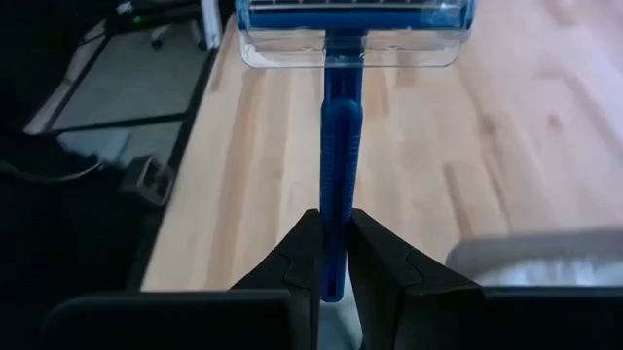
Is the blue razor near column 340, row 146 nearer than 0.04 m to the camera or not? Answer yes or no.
No.
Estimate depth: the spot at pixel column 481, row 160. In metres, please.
0.333
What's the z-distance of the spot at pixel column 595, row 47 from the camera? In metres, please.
0.393
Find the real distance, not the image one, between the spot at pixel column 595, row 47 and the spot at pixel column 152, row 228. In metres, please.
0.584
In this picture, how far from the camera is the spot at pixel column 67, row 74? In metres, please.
2.290
